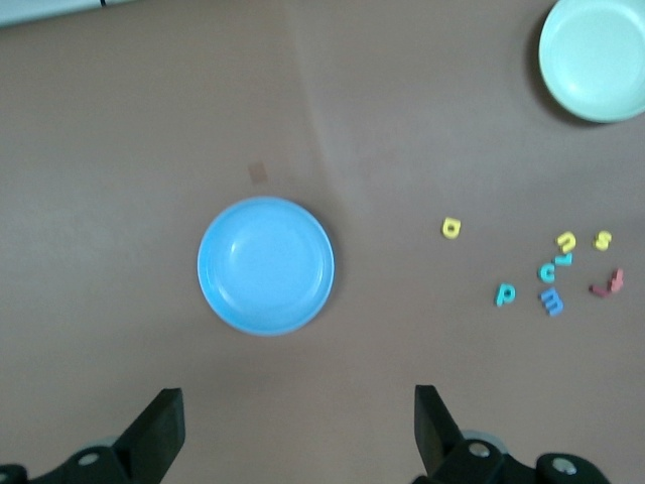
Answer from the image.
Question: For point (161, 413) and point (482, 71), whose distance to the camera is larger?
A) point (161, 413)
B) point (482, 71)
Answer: B

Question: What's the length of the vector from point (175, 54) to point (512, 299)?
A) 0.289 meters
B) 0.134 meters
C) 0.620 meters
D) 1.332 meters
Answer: C

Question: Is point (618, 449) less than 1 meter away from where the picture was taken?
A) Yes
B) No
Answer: A

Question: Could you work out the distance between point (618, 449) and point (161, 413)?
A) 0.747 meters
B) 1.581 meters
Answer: A

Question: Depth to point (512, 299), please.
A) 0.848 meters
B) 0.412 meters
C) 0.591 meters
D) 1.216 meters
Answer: C

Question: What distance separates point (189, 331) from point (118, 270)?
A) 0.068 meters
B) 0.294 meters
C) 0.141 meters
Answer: C

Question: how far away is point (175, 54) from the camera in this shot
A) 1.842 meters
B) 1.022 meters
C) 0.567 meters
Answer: C

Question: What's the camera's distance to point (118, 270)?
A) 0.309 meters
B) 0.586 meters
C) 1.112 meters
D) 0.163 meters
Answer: B

